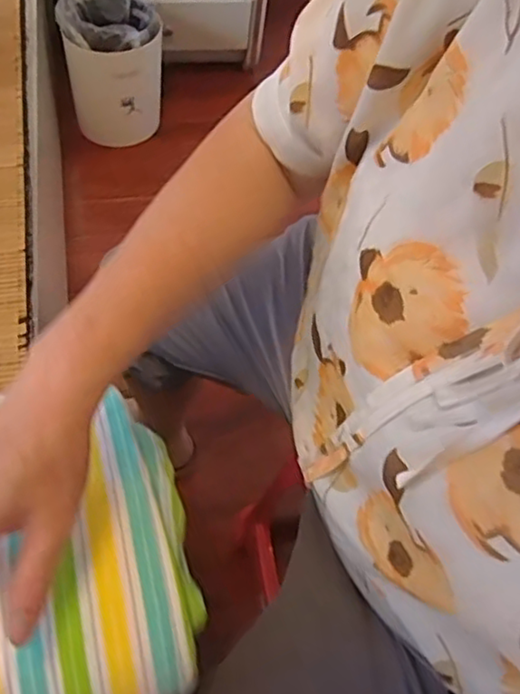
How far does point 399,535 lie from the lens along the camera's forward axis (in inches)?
13.06

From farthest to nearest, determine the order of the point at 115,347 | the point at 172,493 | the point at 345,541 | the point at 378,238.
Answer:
1. the point at 172,493
2. the point at 345,541
3. the point at 115,347
4. the point at 378,238

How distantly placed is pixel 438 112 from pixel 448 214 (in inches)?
1.76

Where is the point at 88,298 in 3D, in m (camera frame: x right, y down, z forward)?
(-0.095, -0.027, 0.345)

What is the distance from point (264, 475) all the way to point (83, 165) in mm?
766

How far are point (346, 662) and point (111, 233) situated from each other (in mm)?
1004

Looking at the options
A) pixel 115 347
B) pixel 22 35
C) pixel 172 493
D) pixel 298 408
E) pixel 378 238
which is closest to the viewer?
pixel 378 238

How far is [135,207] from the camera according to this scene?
4.343 ft

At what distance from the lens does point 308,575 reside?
1.607 feet

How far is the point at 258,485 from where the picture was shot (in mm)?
1042

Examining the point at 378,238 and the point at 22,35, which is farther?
the point at 22,35

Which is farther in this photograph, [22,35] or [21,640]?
[22,35]

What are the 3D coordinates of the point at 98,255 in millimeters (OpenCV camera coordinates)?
(-320, -181, 1231)

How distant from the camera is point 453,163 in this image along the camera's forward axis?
0.880 feet

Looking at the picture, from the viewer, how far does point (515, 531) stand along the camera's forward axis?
0.251 metres

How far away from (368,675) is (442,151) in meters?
0.329

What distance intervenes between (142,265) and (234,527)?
0.711 metres

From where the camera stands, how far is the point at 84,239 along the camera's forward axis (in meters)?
1.258

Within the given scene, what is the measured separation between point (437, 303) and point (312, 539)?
0.273 m

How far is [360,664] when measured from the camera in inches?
17.35

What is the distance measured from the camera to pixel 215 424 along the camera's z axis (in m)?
1.083

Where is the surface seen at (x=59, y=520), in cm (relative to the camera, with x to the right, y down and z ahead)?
(-10.1, 8.5, 32.6)

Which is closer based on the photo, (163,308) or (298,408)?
(163,308)
